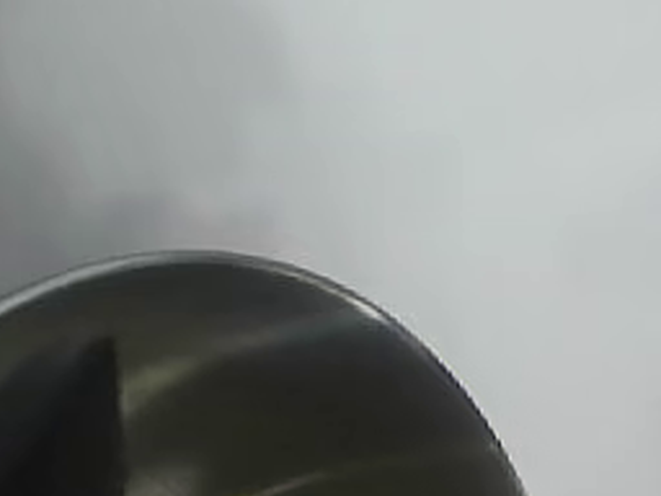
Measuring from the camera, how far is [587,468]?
0.517 metres

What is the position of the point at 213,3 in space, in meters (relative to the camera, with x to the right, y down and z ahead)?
(-0.036, -0.075, 0.407)

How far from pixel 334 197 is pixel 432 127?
0.188ft

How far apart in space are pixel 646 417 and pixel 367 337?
10.38 inches

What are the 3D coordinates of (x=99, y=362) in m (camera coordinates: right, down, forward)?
(-0.020, 0.010, 0.117)

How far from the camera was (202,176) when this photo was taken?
398mm

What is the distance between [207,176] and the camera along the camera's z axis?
399 mm

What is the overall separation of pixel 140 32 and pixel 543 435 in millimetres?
219

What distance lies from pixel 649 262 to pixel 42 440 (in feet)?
1.583

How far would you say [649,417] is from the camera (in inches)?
21.70

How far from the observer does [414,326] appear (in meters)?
0.455

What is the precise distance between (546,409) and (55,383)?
0.409 metres

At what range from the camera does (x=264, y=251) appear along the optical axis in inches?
16.24

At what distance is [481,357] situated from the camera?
0.478 metres

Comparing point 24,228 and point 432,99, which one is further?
point 432,99

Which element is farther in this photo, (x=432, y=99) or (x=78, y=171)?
(x=432, y=99)

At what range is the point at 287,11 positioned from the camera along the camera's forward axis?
0.428 meters

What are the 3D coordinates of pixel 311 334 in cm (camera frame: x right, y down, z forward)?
(-0.4, 2.0, 32.0)

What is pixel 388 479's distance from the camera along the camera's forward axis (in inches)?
13.58

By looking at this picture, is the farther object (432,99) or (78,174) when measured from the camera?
(432,99)

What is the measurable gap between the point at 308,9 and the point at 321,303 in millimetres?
152
